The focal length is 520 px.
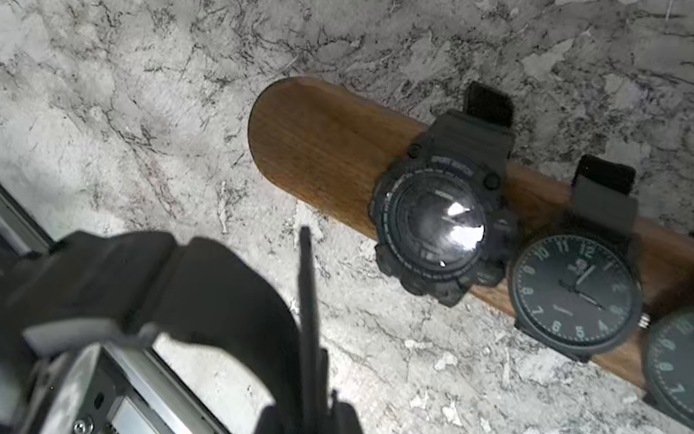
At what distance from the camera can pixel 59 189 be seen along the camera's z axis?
393 mm

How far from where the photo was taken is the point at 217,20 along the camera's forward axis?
35.1cm

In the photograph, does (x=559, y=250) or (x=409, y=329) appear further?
(x=409, y=329)

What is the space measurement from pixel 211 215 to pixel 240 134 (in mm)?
54

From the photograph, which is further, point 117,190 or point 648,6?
point 117,190

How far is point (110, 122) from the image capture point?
38.0 cm

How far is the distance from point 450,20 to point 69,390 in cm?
26.6

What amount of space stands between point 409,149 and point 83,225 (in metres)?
0.289

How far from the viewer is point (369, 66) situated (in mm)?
312

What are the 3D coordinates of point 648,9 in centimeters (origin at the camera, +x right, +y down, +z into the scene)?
(15.1, -9.9, 26.3)

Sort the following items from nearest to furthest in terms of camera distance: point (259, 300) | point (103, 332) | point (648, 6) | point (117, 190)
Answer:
point (103, 332), point (259, 300), point (648, 6), point (117, 190)

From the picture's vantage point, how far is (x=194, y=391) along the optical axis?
0.342 meters

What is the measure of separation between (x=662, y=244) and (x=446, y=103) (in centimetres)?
14.0

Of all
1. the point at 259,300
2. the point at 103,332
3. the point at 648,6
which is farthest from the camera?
the point at 648,6

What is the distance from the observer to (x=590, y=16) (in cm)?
27.2

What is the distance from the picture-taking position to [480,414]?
0.286 m

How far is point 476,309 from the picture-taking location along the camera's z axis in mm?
288

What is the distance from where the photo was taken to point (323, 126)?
22.6 centimetres

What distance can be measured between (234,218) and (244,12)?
0.435 ft

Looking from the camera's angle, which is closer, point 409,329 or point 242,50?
point 409,329

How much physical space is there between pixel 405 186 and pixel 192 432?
0.232 m

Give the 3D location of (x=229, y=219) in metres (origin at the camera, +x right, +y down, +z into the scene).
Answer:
(-0.078, 0.000, 0.340)

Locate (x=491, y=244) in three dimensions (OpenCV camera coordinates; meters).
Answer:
(0.050, 0.007, 0.191)
